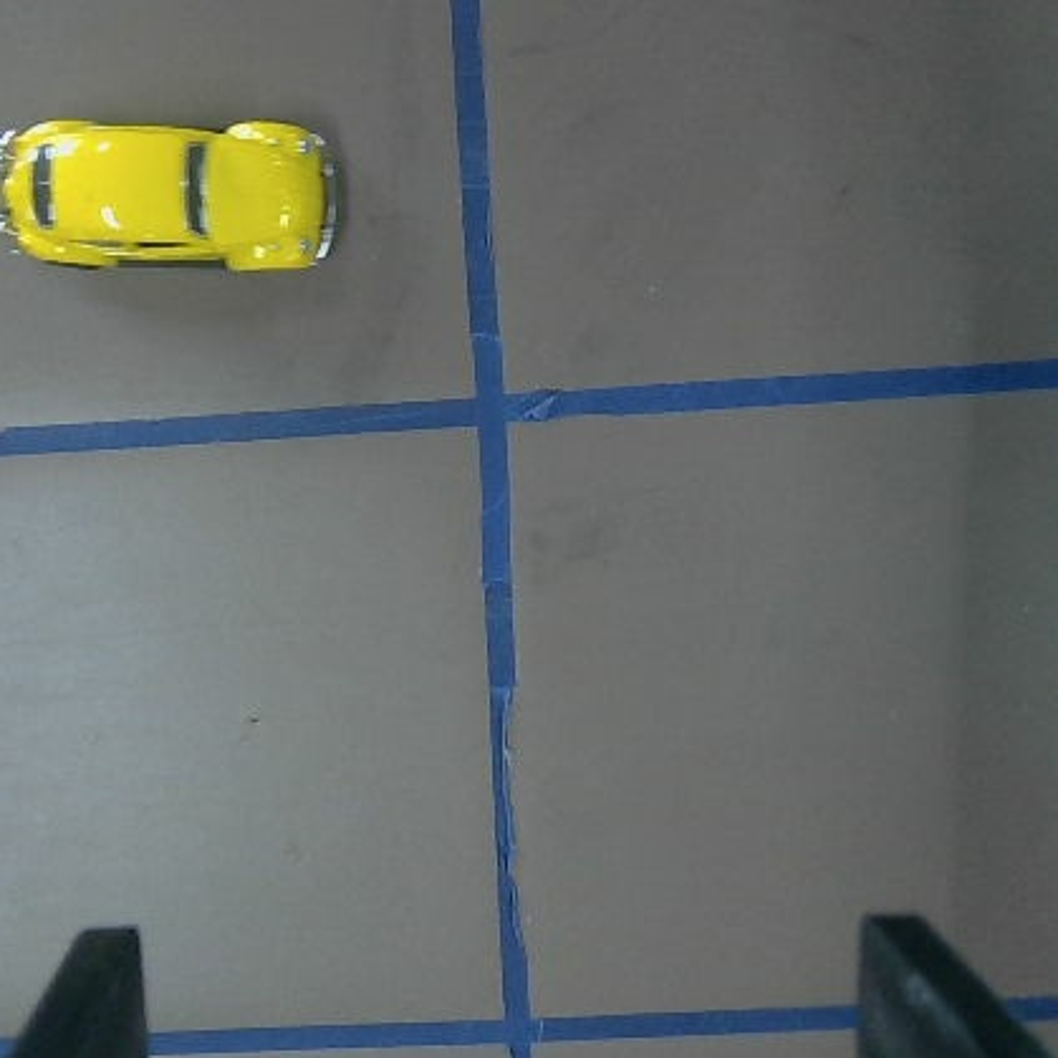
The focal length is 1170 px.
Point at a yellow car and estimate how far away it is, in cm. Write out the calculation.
Position in the image: (89, 195)
Opposite edges: (164, 127), (164, 263)
Span in the image = 263 - 127 = 136 px
Physical span ≈ 4.3 cm
Depth = focal length · physical span / span in the image = 1170 · 4.3 / 136 = 37.0 cm
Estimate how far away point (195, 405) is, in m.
0.418
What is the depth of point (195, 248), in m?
0.385
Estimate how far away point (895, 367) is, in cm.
40.6
